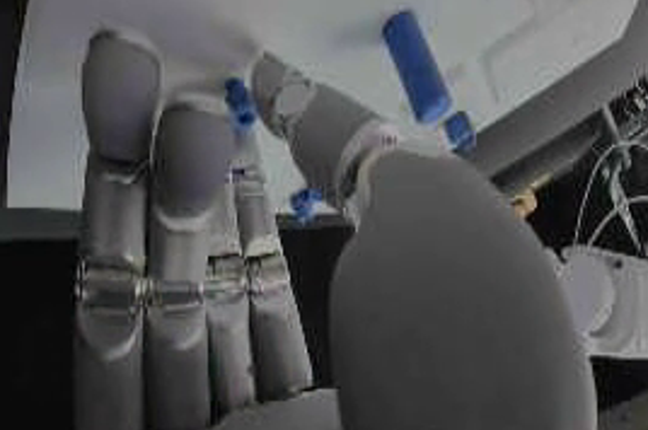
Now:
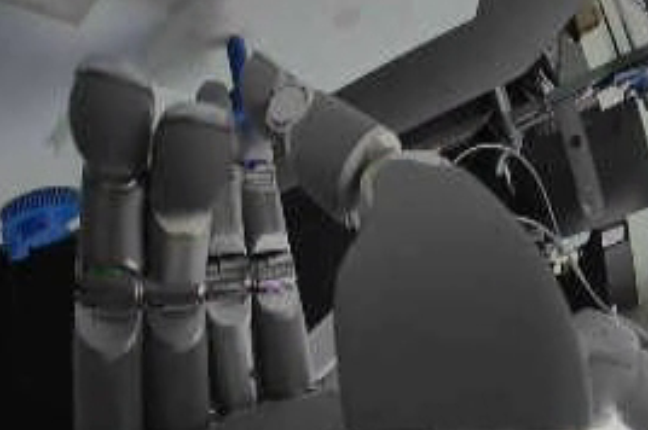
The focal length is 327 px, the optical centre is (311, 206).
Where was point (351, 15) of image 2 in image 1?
[572, 39]
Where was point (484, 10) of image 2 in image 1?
[624, 32]
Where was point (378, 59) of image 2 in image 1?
[566, 70]
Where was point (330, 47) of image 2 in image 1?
[554, 59]
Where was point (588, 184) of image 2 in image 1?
out of view
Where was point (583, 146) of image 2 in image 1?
out of view
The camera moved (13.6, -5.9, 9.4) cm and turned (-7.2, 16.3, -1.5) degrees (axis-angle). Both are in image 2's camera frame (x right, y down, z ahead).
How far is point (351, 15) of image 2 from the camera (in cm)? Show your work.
Match in image 1: (572, 39)
Lens distortion: too large to triangulate
Estimated depth ≈ 15.1 cm
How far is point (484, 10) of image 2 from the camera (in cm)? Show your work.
Match in image 1: (624, 32)
Lens distortion: too large to triangulate
Estimated depth ≈ 21.0 cm
